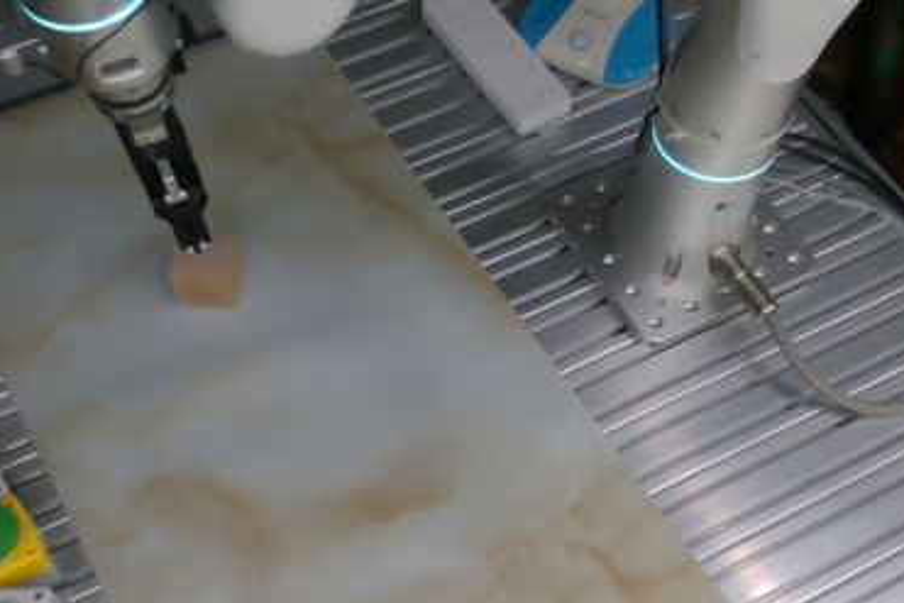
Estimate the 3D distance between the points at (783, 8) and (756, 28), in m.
0.025
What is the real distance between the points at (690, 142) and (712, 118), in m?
0.040
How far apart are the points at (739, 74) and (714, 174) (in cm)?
12.7
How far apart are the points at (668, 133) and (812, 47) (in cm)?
15.5
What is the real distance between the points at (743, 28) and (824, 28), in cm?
7.7
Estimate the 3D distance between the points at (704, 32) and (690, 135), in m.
0.105
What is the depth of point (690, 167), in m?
1.077
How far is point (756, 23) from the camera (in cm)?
90.1
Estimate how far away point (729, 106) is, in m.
1.000
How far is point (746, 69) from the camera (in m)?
0.959
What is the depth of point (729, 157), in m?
1.055
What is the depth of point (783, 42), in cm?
92.9
